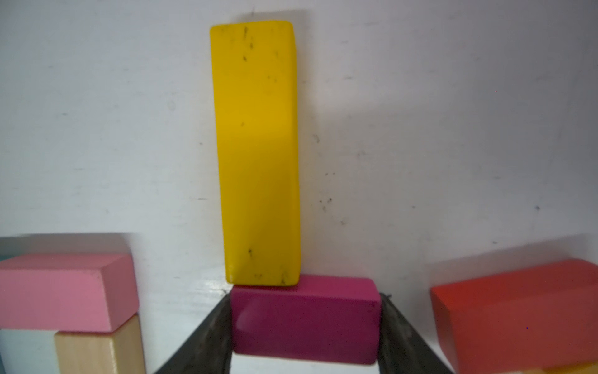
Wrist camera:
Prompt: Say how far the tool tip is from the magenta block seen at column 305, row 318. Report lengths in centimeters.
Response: 1.3 cm from the fingertips.

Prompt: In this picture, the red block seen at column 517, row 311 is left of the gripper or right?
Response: Right!

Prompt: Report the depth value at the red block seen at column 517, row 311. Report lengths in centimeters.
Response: Around 7.7 cm.

